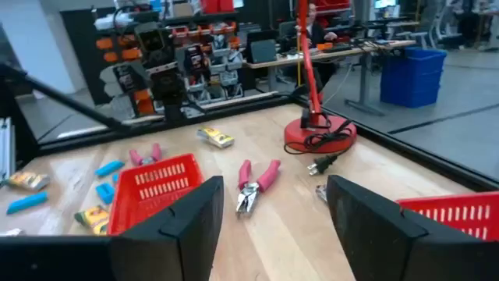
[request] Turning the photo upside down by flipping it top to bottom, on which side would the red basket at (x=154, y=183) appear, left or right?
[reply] left
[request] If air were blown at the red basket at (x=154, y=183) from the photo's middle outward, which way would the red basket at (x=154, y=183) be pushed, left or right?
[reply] left
